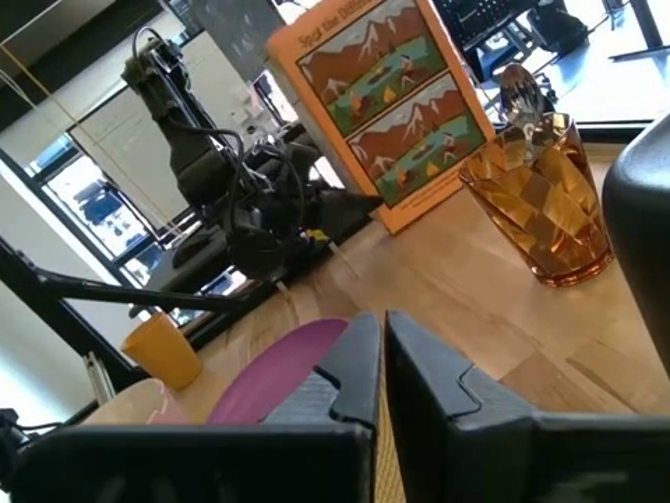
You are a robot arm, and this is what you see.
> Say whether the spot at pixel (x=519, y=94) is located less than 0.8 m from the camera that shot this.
Yes
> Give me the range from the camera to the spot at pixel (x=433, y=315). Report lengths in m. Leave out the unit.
0.429
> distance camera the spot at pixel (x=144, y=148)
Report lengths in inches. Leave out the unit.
123.5
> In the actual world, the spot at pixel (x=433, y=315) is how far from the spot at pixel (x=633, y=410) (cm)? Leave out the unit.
20.2
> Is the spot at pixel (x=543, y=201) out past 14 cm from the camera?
Yes
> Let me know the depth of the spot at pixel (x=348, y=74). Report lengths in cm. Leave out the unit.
57.1
